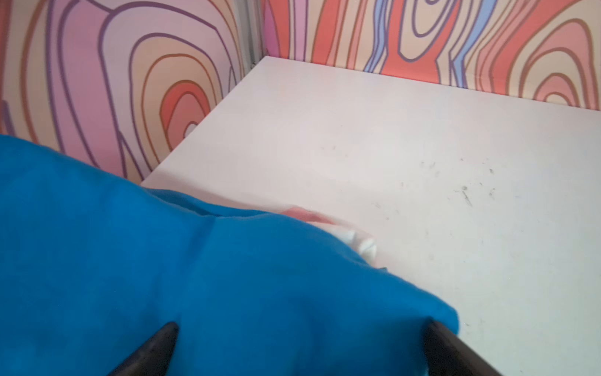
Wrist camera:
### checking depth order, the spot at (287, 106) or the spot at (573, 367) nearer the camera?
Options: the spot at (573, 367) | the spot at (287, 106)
the spot at (573, 367)

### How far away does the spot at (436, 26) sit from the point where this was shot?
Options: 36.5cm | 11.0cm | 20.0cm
36.5cm

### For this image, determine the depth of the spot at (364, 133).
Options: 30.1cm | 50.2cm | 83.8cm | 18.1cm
30.1cm

